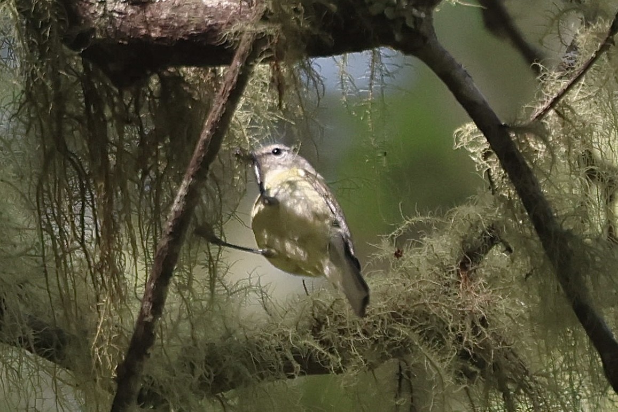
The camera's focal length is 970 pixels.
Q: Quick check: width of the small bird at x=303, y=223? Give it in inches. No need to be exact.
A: 2 inches.
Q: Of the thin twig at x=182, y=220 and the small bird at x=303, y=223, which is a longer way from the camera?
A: The small bird.
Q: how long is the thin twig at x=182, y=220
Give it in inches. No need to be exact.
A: 7 inches.
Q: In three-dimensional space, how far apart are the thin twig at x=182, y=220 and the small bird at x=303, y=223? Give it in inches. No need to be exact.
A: 4 inches.
